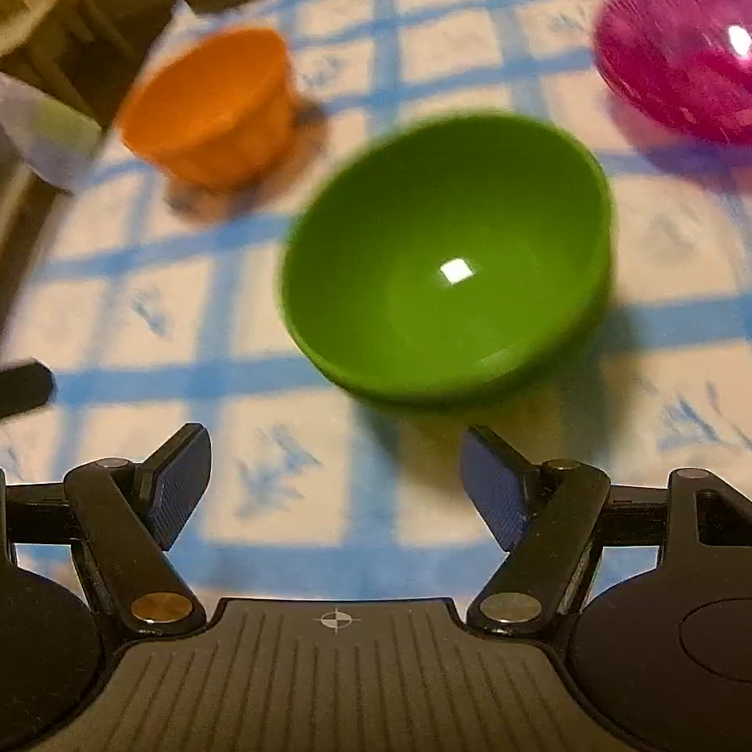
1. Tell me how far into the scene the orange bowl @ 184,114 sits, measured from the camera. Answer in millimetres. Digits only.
497
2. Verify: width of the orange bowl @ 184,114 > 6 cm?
yes
